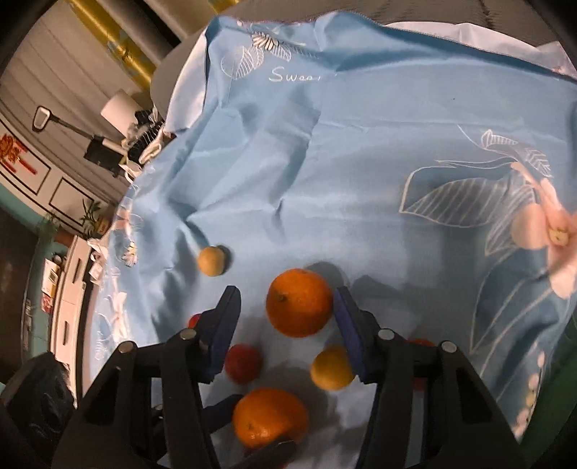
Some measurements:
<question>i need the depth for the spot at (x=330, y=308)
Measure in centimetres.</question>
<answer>Approx. 12.0 centimetres.</answer>
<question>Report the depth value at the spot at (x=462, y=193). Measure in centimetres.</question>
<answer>Approx. 10.0 centimetres.</answer>
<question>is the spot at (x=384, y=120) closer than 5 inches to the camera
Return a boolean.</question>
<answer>False</answer>
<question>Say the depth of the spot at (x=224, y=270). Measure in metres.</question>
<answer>Approx. 0.193 metres.</answer>
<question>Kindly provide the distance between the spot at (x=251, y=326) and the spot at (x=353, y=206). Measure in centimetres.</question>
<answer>Approx. 11.4 centimetres.</answer>
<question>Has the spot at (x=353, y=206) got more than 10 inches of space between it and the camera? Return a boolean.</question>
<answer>False</answer>
